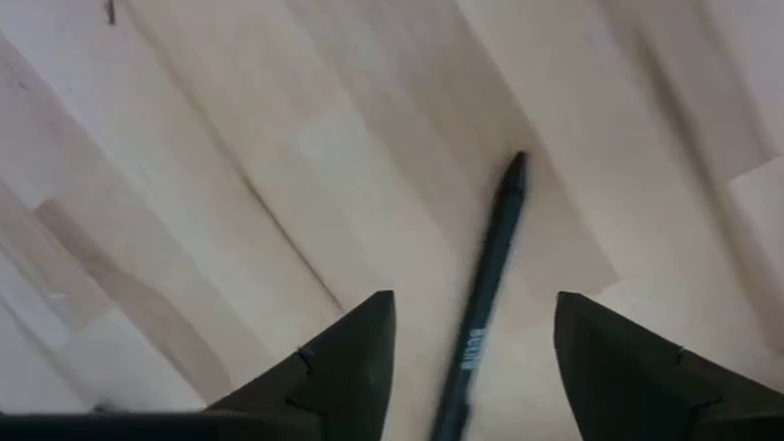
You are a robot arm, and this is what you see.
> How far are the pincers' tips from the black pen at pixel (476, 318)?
67 mm
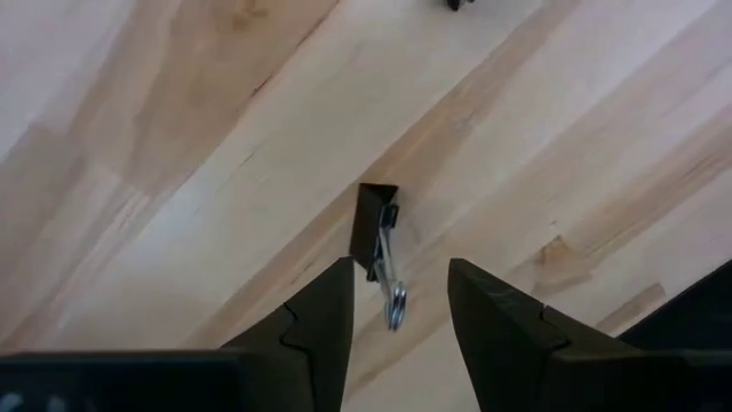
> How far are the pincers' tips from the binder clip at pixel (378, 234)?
30 mm
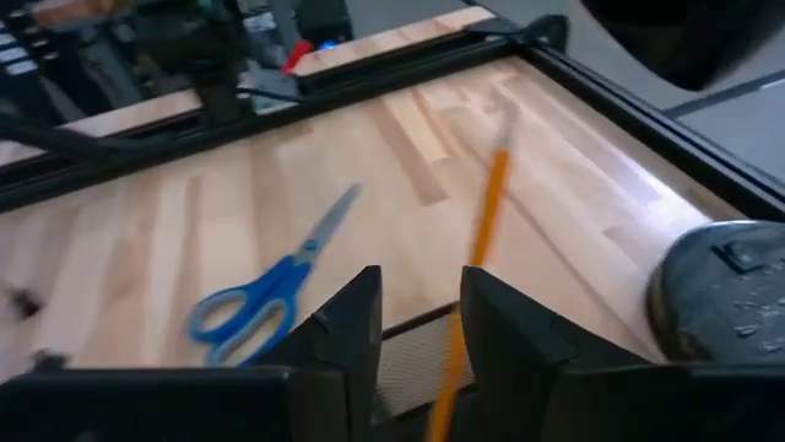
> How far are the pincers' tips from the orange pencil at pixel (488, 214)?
230 mm
